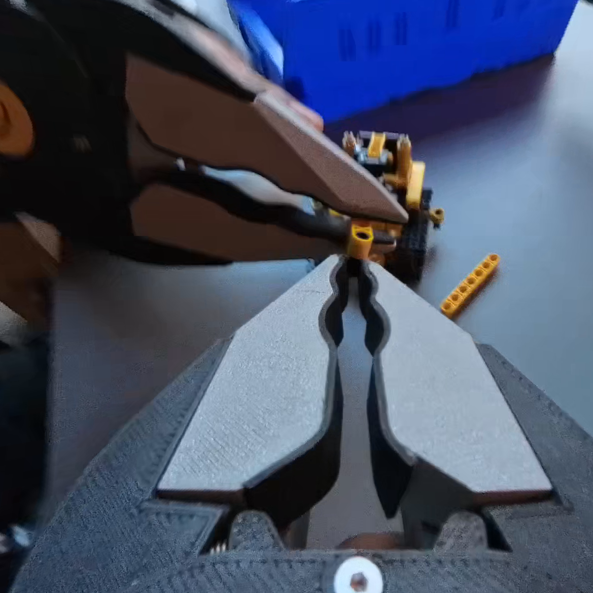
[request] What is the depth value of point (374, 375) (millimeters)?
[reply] About 86 mm
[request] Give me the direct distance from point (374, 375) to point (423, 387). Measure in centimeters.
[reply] About 1.1 cm
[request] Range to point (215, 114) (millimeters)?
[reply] About 138 mm
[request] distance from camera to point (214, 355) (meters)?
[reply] About 0.095 m
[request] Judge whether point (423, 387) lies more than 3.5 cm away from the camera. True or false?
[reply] True
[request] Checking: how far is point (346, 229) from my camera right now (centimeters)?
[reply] About 15.1 cm
